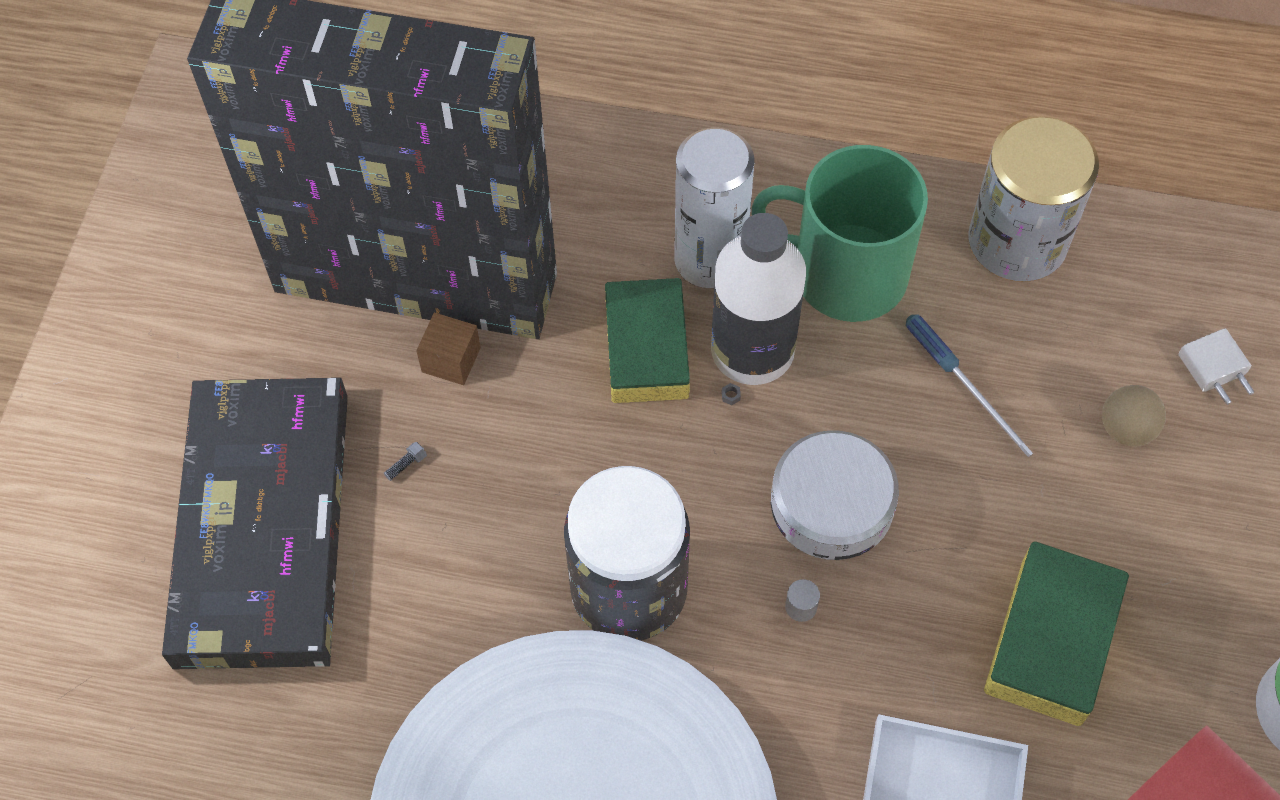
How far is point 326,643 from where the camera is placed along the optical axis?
1154 mm

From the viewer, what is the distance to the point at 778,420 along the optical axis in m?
1.25

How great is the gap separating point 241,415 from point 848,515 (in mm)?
422

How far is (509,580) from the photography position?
3.915ft

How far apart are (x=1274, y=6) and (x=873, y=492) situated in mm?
1452

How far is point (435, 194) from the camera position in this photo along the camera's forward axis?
1.13 metres

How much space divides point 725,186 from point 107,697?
1.740 ft

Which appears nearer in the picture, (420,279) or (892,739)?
(892,739)

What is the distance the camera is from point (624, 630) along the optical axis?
1147mm

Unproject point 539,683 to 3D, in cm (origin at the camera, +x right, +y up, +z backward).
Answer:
(-6.5, -18.5, -114.7)

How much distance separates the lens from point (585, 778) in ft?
3.69

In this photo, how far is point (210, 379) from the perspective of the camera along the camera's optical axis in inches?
49.84

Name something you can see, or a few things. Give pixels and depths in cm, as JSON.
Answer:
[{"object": "cube", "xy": [448, 348], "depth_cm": 123.8}, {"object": "box", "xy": [385, 158], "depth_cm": 110.7}]

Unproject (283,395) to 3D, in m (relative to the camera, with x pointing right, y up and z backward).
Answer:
(-0.248, 0.003, -1.225)

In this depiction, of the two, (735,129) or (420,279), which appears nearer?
(420,279)

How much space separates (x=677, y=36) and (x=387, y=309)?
117.8 cm

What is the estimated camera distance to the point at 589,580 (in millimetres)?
1088

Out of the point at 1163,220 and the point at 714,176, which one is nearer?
the point at 714,176
